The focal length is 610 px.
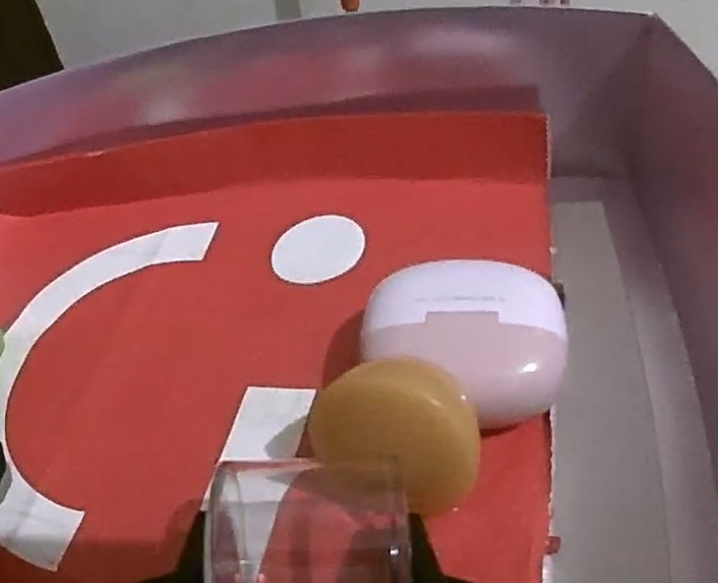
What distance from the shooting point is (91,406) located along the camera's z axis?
0.170 m

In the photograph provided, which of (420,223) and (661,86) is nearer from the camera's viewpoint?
(661,86)

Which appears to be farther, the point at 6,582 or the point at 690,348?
the point at 690,348

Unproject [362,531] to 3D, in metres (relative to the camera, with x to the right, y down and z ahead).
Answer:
(0.001, 0.037, 0.089)

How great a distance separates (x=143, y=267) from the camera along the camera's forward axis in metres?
0.215

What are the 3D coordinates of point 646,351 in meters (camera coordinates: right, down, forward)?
(0.082, 0.015, 0.157)

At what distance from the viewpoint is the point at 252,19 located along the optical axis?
3.743 feet

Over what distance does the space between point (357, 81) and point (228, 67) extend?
4.6 centimetres

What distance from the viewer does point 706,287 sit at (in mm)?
143

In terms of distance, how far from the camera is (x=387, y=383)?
0.119 meters

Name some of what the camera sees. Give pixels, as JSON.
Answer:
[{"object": "clear plastic cup", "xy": [305, 562]}]

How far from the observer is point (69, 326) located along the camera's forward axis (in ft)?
0.651

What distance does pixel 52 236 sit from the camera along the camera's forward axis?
24.1 cm

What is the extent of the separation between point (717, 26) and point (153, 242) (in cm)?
122.9

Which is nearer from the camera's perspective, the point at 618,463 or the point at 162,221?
the point at 618,463

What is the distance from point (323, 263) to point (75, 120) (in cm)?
12.6

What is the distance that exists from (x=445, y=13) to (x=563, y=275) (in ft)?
0.304

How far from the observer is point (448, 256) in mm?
189
